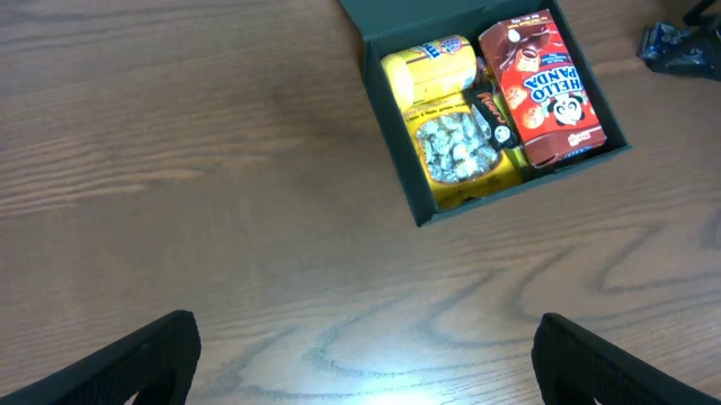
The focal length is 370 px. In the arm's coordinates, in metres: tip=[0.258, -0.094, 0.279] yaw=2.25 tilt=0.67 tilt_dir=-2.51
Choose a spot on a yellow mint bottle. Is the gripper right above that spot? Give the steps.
Yellow mint bottle: pixel (429, 69)
Going straight down, the gripper lands at: (350, 295)
Error right in the image ≈ 0.072 m
Error up in the image ≈ 0.215 m
Image right, in the arm's axes = (cos(yaw), sin(yaw)) = (cos(2.25), sin(2.25)) = (-0.628, 0.778)
Image up, in the arm's axes = (-sin(yaw), cos(yaw)) = (-0.778, -0.628)
Move = error right × image right + error up × image up = 0.072 × (-0.628, 0.778) + 0.215 × (-0.778, -0.628) = (-0.212, -0.079) m
Goal = tip + move = (0.258, -0.094) + (-0.212, -0.079) = (0.046, -0.173) m
Distance to move = √((-0.212)² + (-0.079)²) = 0.226 m
Lined up (within 0.02 m)? 0.226 ≥ 0.02, so no
